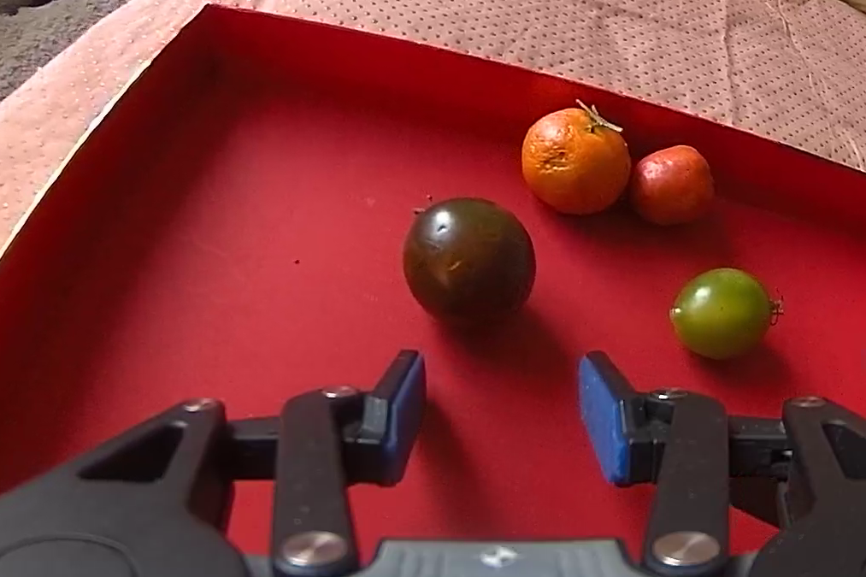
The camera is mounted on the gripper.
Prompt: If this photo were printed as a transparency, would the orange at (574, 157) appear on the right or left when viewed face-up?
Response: right

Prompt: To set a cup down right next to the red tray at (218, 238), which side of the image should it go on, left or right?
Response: left

